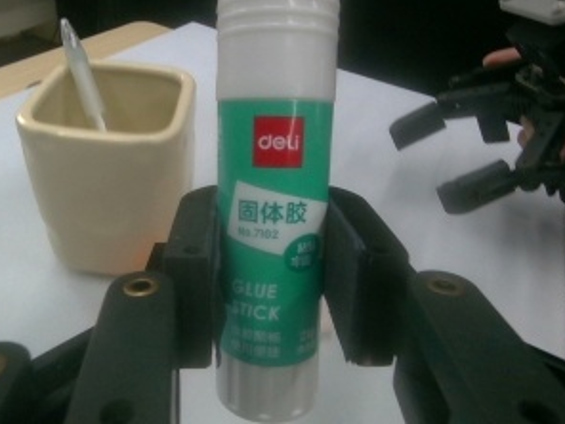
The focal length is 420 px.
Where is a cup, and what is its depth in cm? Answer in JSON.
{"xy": [109, 178], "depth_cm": 20.1}
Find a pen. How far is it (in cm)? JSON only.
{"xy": [75, 52], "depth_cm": 22.5}
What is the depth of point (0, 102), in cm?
40.2
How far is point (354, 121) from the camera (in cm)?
43.5
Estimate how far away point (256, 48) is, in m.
0.084
